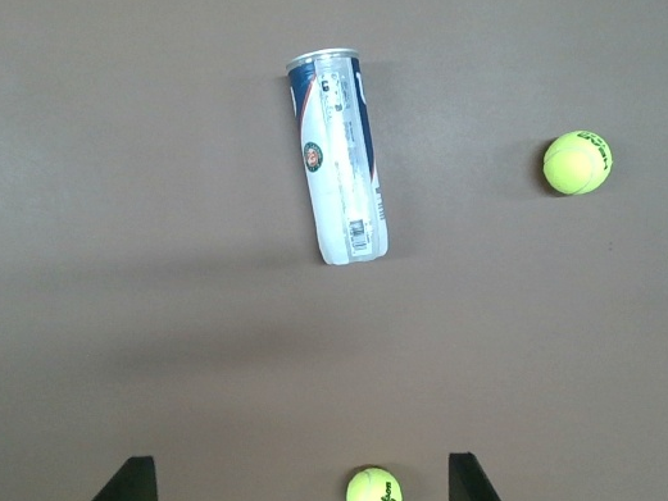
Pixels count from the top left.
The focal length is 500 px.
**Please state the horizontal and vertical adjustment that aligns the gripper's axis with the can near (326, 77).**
right by 0.4 centimeters and up by 21.8 centimeters

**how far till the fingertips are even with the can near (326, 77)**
34.0 centimeters

